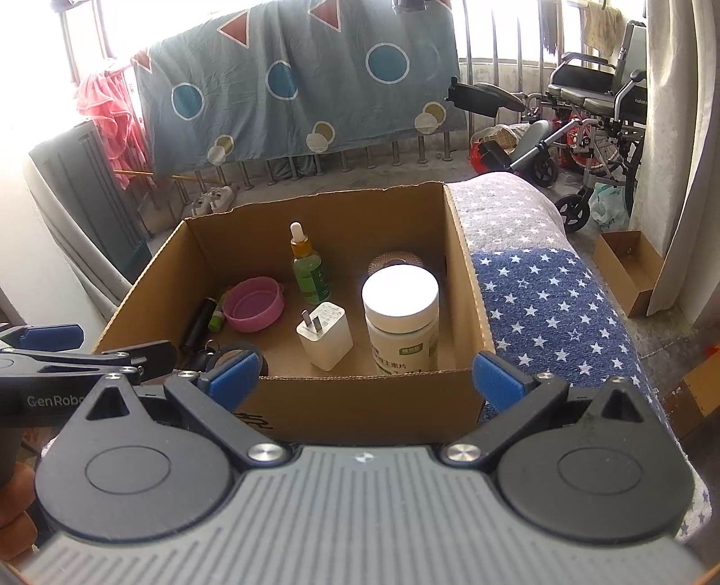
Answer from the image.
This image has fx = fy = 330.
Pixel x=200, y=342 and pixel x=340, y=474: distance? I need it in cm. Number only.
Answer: 37.5
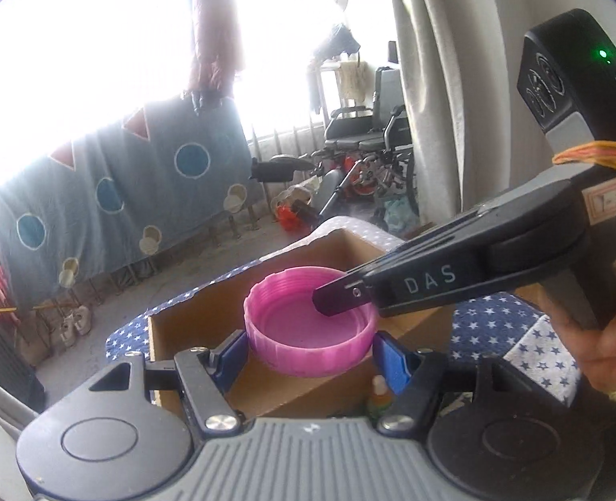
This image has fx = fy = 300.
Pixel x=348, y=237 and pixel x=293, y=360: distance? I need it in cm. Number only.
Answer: 34.2
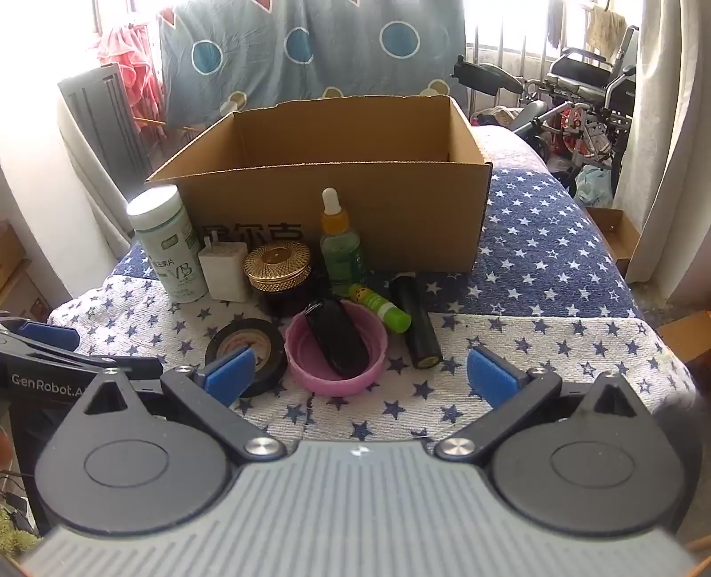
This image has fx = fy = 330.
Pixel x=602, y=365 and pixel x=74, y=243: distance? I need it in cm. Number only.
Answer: 145.5
